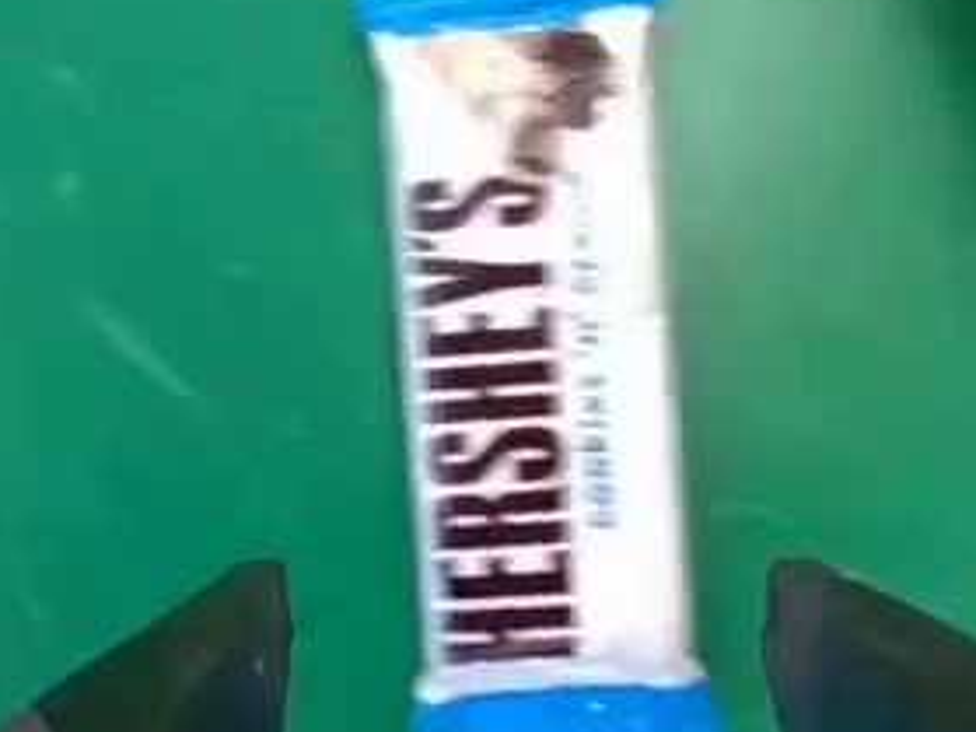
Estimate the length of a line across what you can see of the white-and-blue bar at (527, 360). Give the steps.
Real span ≈ 2.9 cm
Edge pixels: (408, 370), (669, 349)
Span in pixels = √((669 − 408)² + (370 − 349)²) = 262 px
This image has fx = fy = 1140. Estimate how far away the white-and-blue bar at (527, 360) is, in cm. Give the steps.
Depth = focal length × real span / span in pixels = 1140 × 2.9 / 262 = 12.6 cm
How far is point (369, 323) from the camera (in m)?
0.128
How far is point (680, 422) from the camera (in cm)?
12.9
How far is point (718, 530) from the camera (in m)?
0.129
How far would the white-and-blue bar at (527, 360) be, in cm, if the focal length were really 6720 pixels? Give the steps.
Depth = focal length × real span / span in pixels = 6720 × 2.9 / 262 = 74.4 cm
